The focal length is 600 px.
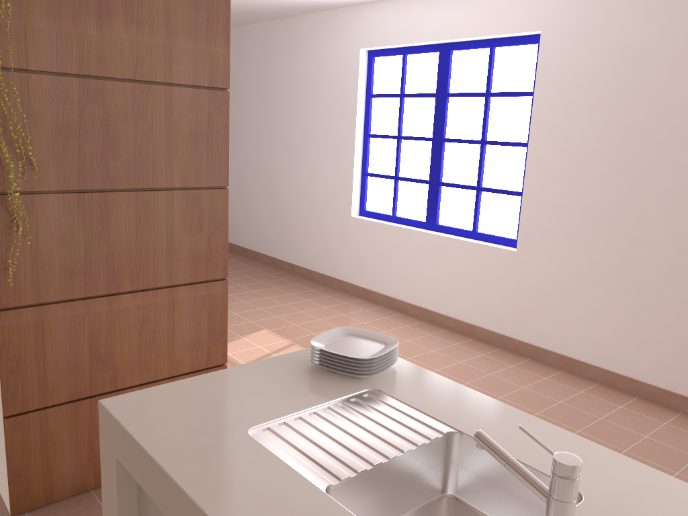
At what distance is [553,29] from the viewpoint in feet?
12.2

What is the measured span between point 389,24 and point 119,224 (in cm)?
329

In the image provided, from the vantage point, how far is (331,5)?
16.6 feet

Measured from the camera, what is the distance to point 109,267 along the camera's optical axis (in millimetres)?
2265

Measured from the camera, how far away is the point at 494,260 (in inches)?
167

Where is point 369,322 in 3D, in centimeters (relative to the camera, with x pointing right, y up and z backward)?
(20, -50, -468)

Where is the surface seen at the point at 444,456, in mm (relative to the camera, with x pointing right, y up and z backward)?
(234, -462, -1386)

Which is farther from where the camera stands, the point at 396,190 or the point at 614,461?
the point at 396,190

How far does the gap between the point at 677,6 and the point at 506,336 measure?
2249 mm

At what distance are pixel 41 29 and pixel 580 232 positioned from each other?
310 cm

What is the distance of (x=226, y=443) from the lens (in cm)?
127

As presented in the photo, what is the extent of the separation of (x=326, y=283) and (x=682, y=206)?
10.5 ft

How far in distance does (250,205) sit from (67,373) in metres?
4.48

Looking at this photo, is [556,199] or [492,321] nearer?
[556,199]

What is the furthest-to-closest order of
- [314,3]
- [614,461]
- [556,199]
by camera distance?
[314,3]
[556,199]
[614,461]

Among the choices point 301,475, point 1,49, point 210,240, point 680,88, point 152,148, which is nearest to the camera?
point 301,475

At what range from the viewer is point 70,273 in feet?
7.14

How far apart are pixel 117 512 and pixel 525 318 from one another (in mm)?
3222

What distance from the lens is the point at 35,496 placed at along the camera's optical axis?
2248 mm

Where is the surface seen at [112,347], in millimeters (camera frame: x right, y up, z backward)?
(-906, -349, -2333)

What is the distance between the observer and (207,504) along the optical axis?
1063mm

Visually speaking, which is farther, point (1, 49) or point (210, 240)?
point (210, 240)

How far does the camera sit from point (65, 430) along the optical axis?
7.46 feet
